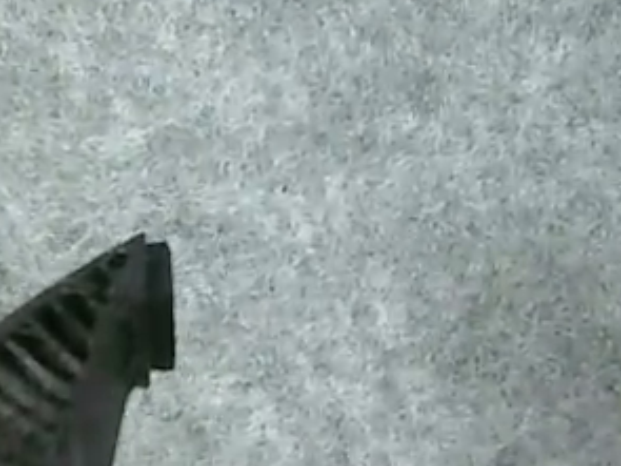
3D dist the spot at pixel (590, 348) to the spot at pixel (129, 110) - 104 millimeters
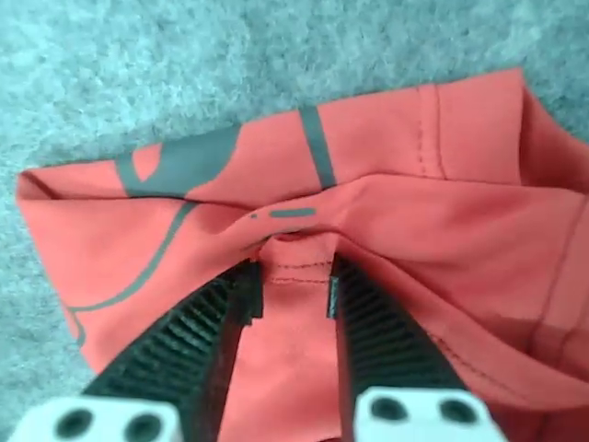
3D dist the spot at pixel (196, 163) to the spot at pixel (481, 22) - 76 millimeters
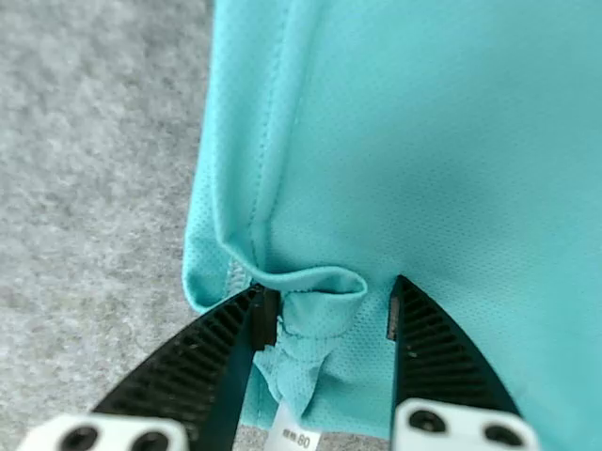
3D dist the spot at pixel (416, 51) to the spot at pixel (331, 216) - 42 millimeters
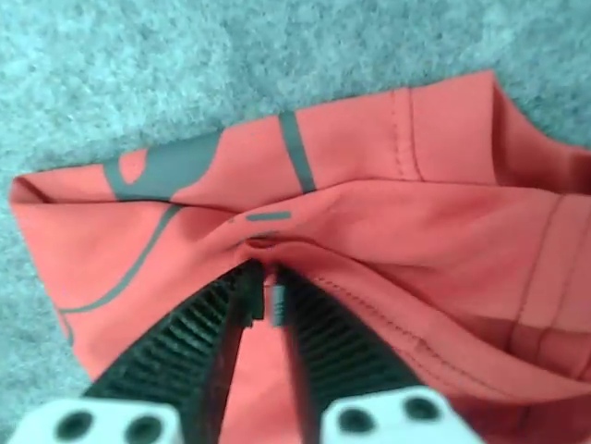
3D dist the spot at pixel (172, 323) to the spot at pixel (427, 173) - 74 millimeters
